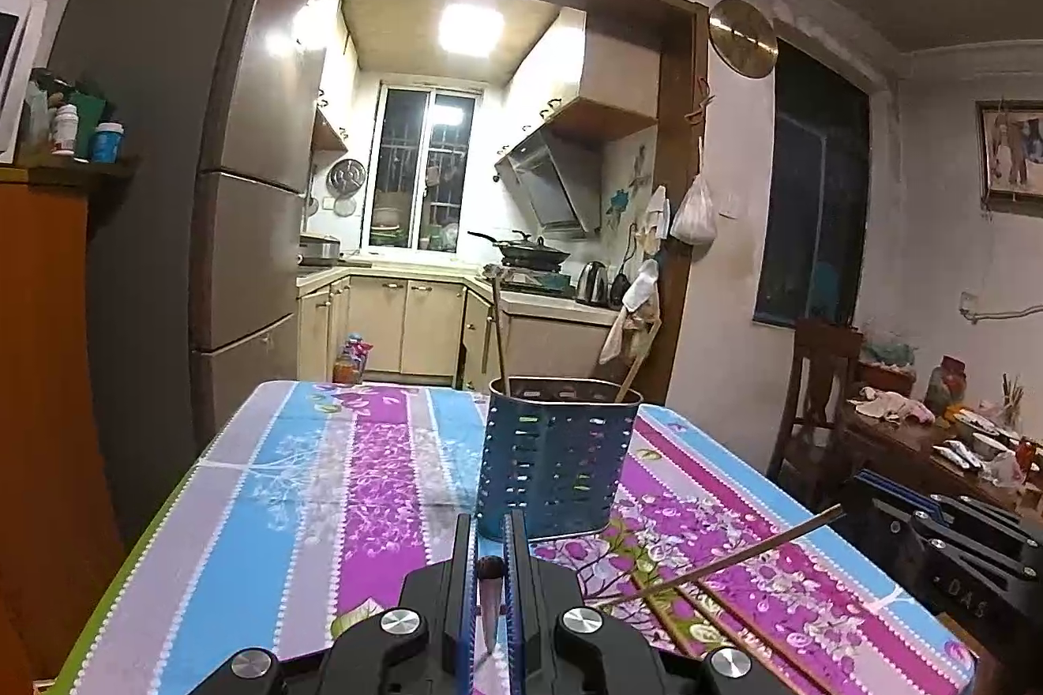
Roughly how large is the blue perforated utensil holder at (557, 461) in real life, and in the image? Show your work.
Real size ~ 16.1 cm
Edges: (545, 539), (567, 379)
Size in pixels = sqrt((567 - 545)**2 + (539 - 379)**2) = 162 px
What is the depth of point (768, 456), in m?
1.964
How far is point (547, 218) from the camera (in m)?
2.839
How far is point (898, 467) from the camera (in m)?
0.862
